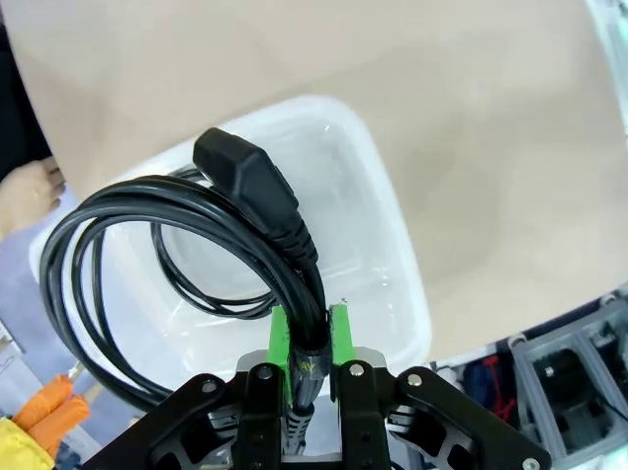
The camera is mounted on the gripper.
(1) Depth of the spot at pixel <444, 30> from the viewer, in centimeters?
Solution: The camera is 25.5 cm from the spot at pixel <444, 30>.
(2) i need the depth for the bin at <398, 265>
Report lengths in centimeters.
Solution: Roughly 22.6 cm.
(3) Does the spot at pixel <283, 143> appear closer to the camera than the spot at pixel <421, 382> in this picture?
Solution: Nope.
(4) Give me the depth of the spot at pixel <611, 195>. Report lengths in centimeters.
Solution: Roughly 28.4 cm.
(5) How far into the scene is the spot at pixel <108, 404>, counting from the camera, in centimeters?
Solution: It's about 203.8 cm away.
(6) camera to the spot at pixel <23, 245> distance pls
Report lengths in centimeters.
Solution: Around 160.6 cm.
